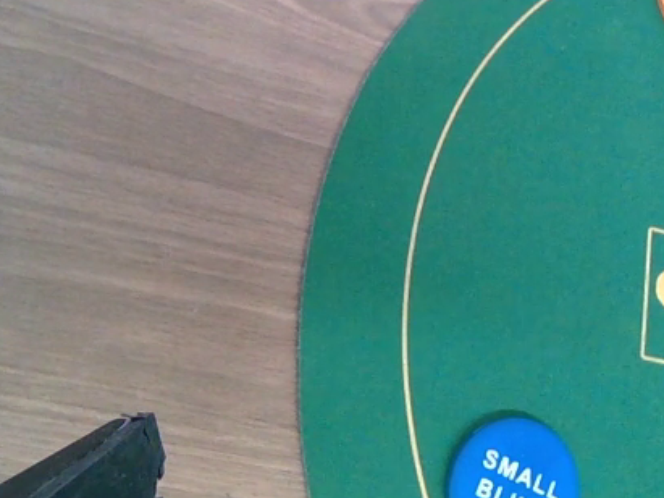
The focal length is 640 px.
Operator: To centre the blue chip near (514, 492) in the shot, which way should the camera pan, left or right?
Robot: right
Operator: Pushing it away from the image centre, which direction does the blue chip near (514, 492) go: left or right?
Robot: right
